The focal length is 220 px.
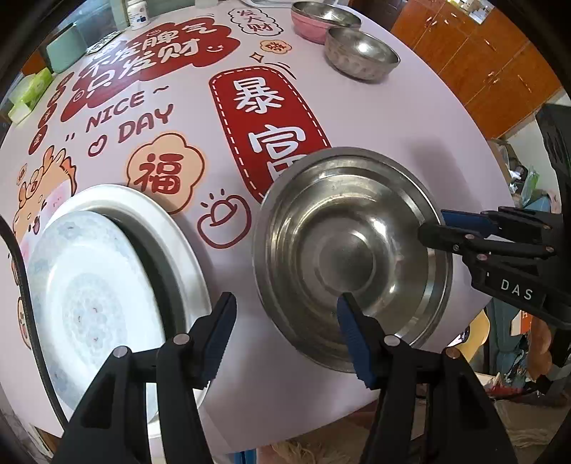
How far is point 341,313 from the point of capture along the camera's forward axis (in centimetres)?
10.4

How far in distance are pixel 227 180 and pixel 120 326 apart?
15.0cm

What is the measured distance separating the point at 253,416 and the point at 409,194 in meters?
0.219

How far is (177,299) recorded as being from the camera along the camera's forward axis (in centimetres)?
13.4

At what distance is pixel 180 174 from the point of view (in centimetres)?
17.2

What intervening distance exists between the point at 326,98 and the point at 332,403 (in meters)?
0.317

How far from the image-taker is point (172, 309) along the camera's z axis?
0.424 ft

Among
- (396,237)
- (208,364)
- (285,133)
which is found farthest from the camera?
(285,133)

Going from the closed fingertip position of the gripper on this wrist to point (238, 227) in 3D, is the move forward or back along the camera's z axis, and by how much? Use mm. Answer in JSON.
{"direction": "forward", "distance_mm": 39}

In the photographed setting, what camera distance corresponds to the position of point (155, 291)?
12.1 centimetres

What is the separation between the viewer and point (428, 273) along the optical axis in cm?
14.7

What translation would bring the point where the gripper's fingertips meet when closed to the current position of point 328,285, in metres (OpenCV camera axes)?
(0.034, -0.002, 0.032)

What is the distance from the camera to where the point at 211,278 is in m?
0.158

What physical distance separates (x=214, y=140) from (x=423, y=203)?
191mm

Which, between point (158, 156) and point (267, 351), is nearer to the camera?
point (267, 351)

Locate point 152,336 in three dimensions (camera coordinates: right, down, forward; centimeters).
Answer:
(-9.7, 7.0, 13.0)

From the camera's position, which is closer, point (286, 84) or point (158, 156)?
point (158, 156)

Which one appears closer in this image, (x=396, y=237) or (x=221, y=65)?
(x=396, y=237)

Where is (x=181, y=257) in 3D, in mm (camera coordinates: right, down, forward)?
(-72, 11, 141)

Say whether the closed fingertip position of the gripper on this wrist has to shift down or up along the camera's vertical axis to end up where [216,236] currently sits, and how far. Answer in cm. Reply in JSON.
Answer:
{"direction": "up", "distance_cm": 3.9}

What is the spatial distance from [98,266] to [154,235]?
0.060 m

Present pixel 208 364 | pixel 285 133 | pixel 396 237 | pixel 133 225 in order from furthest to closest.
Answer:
pixel 285 133
pixel 396 237
pixel 133 225
pixel 208 364

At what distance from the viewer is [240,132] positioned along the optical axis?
0.190 metres

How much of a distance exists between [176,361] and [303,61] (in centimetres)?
35.2

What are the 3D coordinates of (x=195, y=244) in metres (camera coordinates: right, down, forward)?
(-0.069, 0.002, 0.162)

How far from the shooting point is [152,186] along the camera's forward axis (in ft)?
0.545

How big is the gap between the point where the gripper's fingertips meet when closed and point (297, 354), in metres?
0.059
